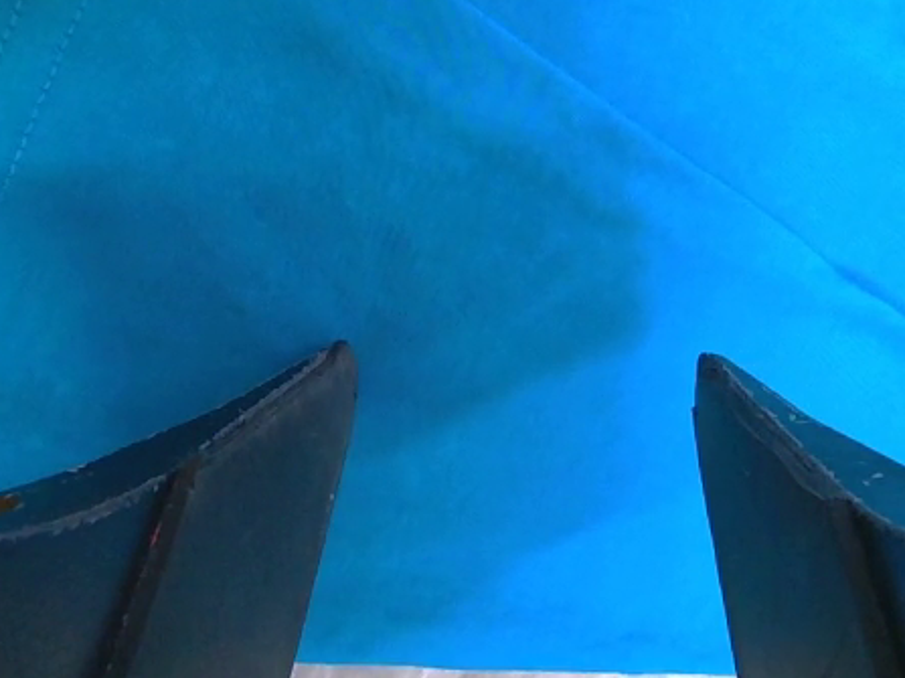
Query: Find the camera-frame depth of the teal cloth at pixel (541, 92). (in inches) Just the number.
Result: 6.2
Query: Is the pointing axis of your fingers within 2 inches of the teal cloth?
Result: Yes.
